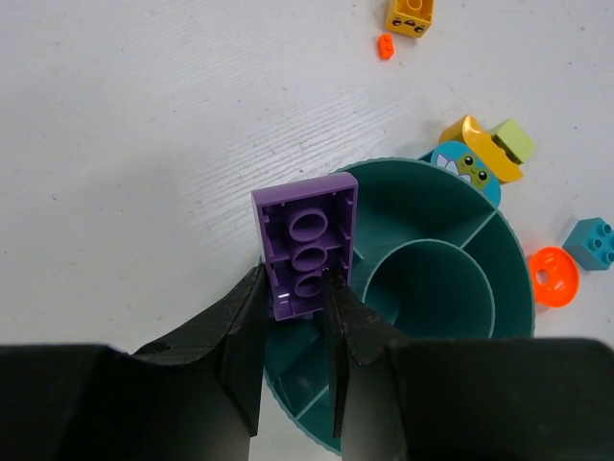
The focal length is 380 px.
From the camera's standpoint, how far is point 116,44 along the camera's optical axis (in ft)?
0.847

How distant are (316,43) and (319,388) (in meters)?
0.248

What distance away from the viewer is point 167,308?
24.7cm

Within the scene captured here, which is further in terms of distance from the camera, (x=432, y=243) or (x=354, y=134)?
(x=354, y=134)

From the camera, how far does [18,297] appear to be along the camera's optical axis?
0.754 ft

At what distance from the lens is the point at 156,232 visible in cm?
25.1

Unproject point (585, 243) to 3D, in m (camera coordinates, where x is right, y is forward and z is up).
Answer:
(0.223, 0.301, -0.006)

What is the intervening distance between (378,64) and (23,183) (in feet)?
0.874

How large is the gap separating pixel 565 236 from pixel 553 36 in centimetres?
18.4

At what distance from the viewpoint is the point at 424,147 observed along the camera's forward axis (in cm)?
29.9

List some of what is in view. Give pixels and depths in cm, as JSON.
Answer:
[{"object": "round teal dish", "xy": [398, 168], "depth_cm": 19.7}, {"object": "purple lego plate", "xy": [307, 245], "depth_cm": 12.9}]

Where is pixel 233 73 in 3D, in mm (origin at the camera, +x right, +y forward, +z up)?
(-56, 273, 119)

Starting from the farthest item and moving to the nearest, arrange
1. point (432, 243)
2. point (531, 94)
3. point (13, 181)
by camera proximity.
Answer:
point (531, 94) → point (13, 181) → point (432, 243)

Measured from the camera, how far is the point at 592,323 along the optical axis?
0.315 m

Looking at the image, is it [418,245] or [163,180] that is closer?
[418,245]

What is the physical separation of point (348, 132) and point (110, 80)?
0.563ft

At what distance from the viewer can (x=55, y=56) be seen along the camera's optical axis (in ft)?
0.817

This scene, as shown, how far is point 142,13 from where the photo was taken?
26.4 cm
